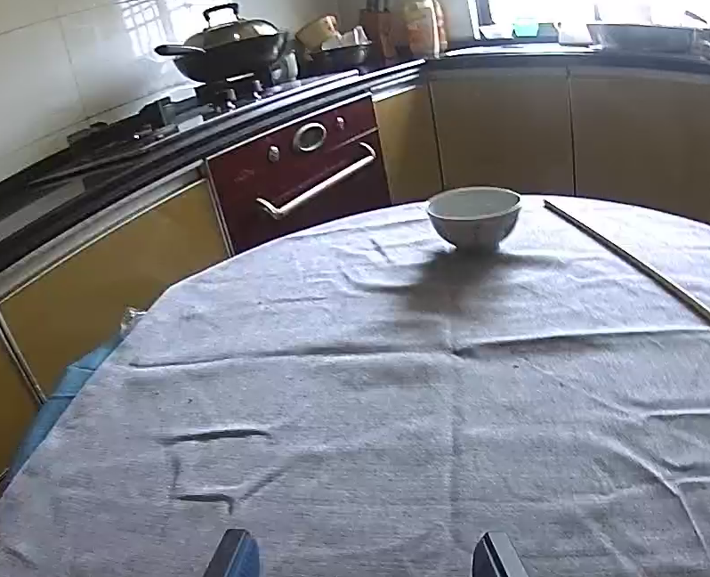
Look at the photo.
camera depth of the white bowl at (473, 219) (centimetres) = 60.1
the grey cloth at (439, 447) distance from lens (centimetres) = 37.4
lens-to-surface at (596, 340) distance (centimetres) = 44.9
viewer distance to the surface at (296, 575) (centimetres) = 29.6
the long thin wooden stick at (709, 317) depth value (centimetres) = 44.9
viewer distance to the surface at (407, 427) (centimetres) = 39.9
